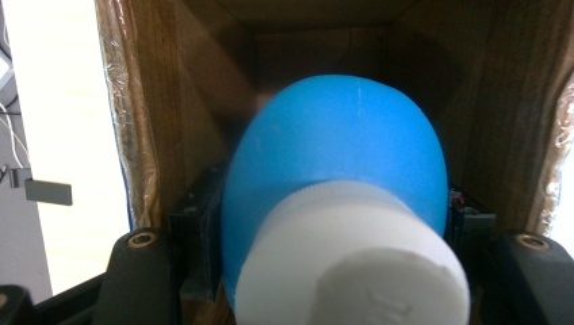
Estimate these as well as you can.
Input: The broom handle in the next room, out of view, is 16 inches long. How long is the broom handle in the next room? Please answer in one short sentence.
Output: The broom handle is 16 inches long.
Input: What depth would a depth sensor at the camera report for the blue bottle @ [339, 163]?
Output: 6.9 cm.
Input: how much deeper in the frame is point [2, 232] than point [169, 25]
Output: 23.2 cm.
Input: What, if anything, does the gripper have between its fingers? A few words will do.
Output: A blue bottle with a white cap
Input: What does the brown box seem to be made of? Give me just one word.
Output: Cardboard
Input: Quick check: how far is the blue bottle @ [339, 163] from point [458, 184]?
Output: 4.2 cm.
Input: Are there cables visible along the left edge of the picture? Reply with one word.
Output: Yes
